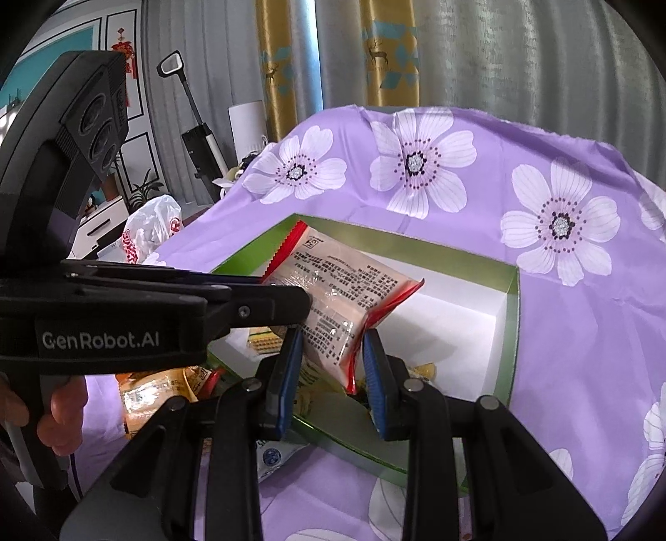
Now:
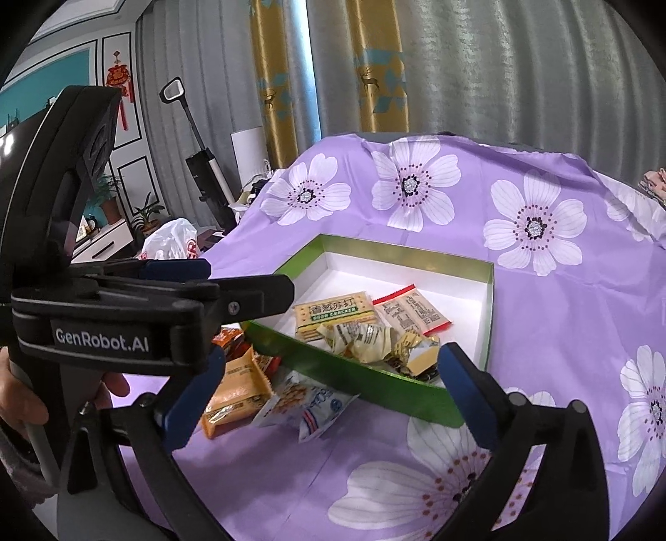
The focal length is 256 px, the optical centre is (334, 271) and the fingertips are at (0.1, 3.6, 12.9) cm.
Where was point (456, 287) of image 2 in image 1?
[462, 293]
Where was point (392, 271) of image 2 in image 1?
[384, 266]
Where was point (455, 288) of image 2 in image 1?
[460, 294]
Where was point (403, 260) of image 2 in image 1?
[400, 254]
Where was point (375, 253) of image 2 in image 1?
[366, 242]
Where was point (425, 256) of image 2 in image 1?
[428, 249]
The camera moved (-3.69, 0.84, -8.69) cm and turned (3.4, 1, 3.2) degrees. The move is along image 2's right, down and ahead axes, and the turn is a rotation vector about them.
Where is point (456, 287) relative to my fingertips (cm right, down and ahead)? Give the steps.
In image 1: (462, 293)
Lens distortion: small
Corrected for the turn = (462, 293) rotated by (-3.4, -1, -3.2) degrees = (459, 301)
Parallax in y = 301 − 287 = 14 px
Pixels from centre = 301 − 271 = 30 px
Depth = (focal length × move down − pixels from centre × move ahead) / parallax = (256 × 0.84 − 30 × (-8.69)) / 14 = (215.04 − (-260.7)) / 14 = 475.74 / 14 = 34.0 cm
Right of the camera ≈ 17.6 cm
Down from the camera ≈ 2.3 cm
From the fingertips = (right, down, depth) − fingertips = (17.6, 2.3, 34.0) − (0.1, 3.6, 12.9) = (17.5, -1.3, 21.1) cm
Would closing now pinch that exact spot? no
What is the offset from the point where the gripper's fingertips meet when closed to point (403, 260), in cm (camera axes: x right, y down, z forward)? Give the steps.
In image 1: (400, 254)
Lens distortion: too large to triangulate
Estimated depth ≈ 35.6 cm
Right of the camera ≈ 9.9 cm
Down from the camera ≈ -1.6 cm
From the fingertips = (right, down, depth) − fingertips = (9.9, -1.6, 35.6) − (0.1, 3.6, 12.9) = (9.8, -5.2, 22.7) cm
Would closing now pinch that exact spot? no
